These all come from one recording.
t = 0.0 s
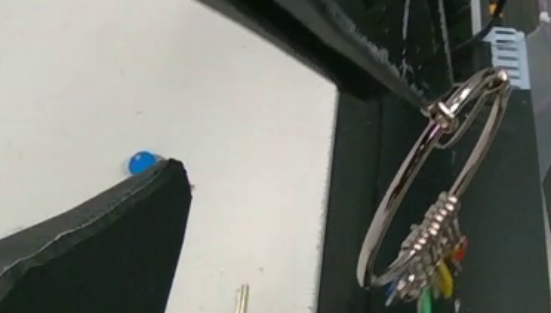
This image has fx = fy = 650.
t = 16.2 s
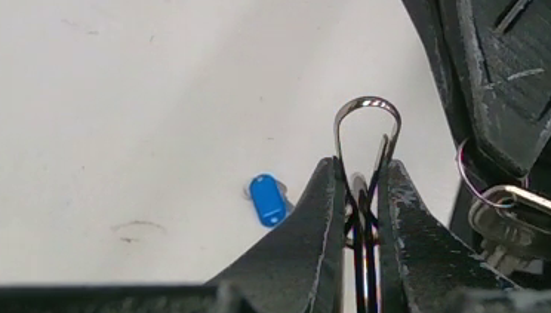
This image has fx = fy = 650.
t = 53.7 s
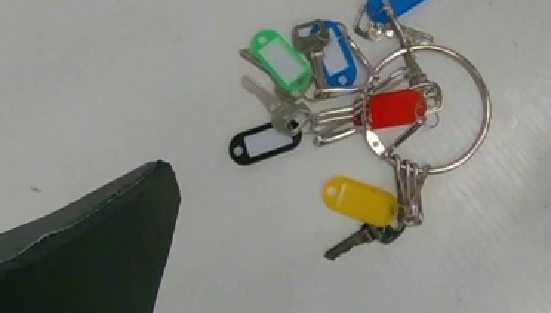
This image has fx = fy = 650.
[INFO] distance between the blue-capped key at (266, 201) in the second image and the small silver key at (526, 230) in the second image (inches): 15.2
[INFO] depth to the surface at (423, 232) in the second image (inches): 3.8
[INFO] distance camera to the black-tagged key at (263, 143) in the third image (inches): 16.6
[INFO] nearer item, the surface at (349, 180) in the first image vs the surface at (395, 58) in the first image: surface at (395, 58) in the first image
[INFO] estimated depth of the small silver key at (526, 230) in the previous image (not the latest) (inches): 5.4
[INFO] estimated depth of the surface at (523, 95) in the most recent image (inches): 15.5
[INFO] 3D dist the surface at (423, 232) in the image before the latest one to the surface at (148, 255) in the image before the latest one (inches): 17.1
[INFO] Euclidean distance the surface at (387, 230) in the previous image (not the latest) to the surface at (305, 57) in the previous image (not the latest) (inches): 21.3
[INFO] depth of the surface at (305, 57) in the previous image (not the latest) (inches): 24.7
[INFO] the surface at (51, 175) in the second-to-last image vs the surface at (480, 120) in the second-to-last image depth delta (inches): 17.2
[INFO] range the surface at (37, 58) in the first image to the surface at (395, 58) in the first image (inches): 21.2
